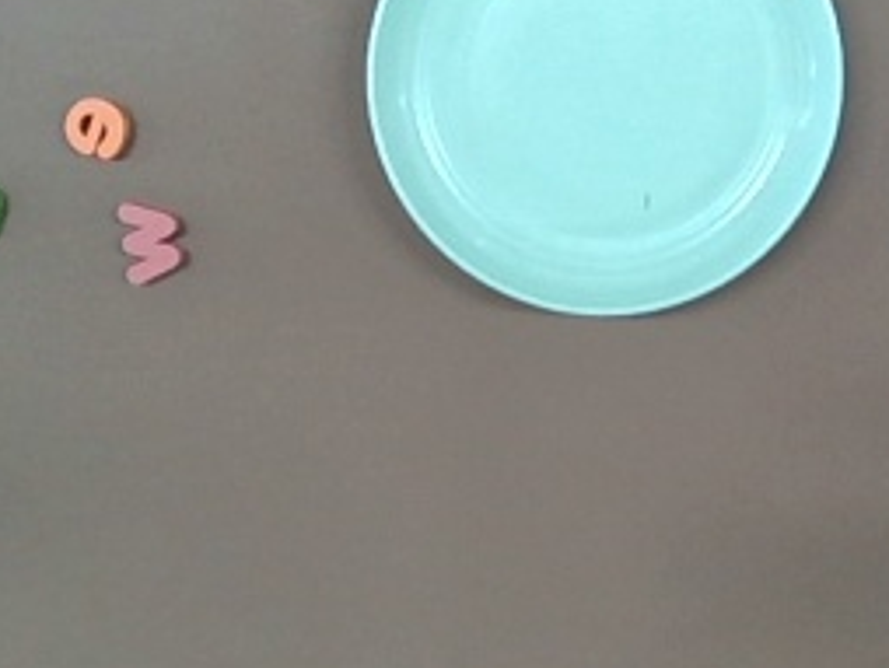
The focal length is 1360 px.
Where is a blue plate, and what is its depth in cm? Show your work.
Pixel: (603, 64)
Opposite edges: (369, 76), (841, 76)
Apparent span = 841 - 369 = 472 px
True span ≈ 19.8 cm
Distance from the camera = focal length × true span / apparent span = 1360 × 19.8 / 472 = 57.1 cm
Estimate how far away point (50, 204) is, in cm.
59.8
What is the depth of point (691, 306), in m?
0.60
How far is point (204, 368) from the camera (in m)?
0.61
